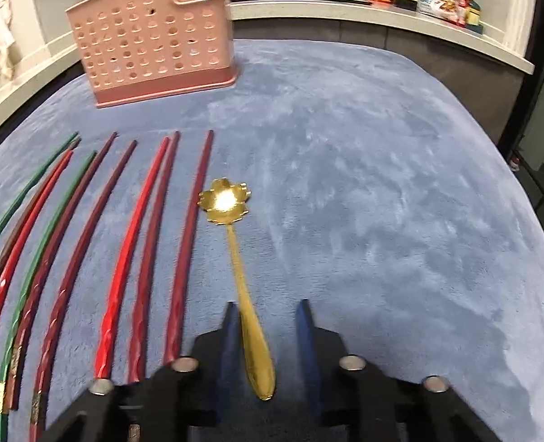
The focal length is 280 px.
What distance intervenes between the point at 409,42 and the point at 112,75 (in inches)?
26.77

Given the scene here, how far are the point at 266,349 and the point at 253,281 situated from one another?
34 millimetres

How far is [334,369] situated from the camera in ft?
0.24

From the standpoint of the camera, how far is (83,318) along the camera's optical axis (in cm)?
11.8

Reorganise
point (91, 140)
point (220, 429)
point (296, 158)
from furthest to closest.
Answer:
point (91, 140)
point (296, 158)
point (220, 429)

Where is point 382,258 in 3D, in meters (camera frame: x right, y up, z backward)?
(0.058, -0.019, -0.138)

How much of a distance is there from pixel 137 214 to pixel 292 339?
11.7 centimetres

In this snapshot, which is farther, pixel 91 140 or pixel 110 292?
pixel 91 140

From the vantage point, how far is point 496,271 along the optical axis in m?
0.13

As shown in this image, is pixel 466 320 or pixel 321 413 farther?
pixel 466 320

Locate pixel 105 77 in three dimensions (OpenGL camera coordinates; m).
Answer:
(-0.196, 0.176, -0.260)

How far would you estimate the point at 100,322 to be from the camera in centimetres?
11.7

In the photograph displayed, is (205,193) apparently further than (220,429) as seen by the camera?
Yes

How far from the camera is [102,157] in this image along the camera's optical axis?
20.6cm

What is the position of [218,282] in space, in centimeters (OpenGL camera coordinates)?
(-2.6, -3.0, -13.3)

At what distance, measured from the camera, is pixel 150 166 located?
0.637 feet

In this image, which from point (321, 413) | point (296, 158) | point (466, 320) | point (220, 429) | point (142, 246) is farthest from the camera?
point (296, 158)

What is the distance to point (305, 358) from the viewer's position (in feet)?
0.30

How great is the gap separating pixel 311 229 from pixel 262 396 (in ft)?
0.29

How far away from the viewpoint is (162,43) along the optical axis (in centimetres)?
23.6

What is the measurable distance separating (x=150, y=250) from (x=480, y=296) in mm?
185

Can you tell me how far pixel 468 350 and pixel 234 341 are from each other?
0.11 meters

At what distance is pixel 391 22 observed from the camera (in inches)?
20.12
